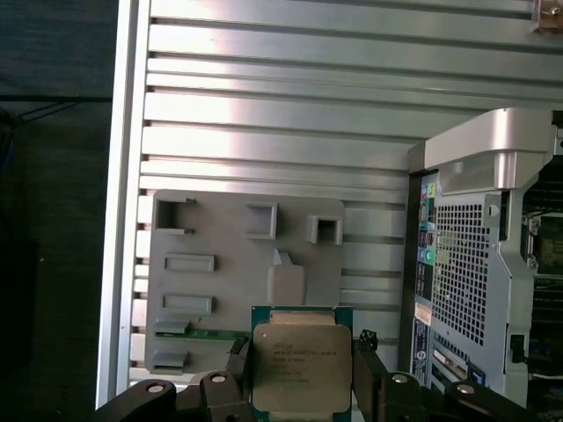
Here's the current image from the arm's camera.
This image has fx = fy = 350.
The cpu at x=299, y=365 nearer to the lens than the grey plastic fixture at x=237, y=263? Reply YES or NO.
YES

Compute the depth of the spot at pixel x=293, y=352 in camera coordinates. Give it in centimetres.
15.2cm

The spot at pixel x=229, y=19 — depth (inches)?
15.8in

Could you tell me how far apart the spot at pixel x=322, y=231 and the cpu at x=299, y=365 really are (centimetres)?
24.5cm

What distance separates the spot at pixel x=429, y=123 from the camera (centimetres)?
40.8cm

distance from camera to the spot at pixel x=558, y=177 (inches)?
15.4in

